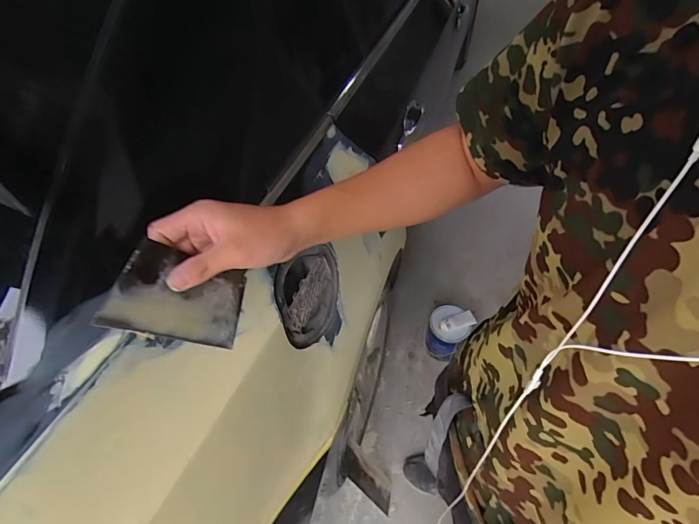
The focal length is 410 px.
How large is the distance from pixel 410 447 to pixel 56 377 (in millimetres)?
1113

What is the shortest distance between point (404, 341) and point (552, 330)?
3.998 feet

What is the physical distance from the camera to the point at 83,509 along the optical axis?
1.246ft

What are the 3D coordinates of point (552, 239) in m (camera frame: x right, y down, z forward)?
(0.151, -0.017, 0.300)

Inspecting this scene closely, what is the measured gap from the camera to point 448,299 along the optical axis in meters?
1.65

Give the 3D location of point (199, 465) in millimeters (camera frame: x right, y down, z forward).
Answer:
(-167, 227, 465)

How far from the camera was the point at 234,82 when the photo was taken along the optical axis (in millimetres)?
1420

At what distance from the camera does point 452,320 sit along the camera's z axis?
137.6 centimetres

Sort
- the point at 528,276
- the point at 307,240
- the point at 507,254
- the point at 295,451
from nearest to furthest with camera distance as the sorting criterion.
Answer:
1. the point at 528,276
2. the point at 307,240
3. the point at 295,451
4. the point at 507,254

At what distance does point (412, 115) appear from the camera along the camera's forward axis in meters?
1.01

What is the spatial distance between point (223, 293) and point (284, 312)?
0.19 meters

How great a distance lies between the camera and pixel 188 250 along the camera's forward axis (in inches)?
14.78

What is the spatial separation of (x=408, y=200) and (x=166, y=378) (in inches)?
12.64

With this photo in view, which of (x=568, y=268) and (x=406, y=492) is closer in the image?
(x=568, y=268)

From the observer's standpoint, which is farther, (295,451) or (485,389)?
(295,451)

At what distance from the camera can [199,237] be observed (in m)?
0.37

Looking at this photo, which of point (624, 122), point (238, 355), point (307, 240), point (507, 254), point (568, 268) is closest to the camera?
point (624, 122)

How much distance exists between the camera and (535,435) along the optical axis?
0.31m

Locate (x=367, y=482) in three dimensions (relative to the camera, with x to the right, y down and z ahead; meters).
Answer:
(0.050, 0.583, 1.081)

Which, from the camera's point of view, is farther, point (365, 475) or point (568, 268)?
point (365, 475)

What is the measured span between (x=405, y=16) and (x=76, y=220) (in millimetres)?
998

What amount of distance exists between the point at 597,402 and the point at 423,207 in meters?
0.26

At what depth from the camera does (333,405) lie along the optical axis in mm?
751
